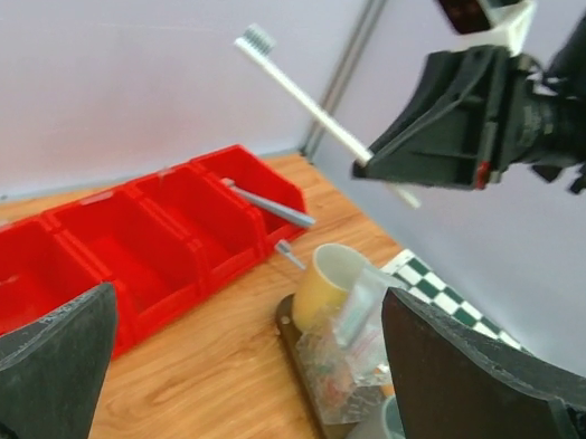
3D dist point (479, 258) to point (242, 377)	520 millimetres.
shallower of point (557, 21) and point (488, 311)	Point (557, 21).
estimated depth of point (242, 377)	556 millimetres.
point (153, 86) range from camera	703 millimetres.
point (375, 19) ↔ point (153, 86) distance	451 millimetres.
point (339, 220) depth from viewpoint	890 millimetres.
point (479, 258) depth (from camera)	883 millimetres.
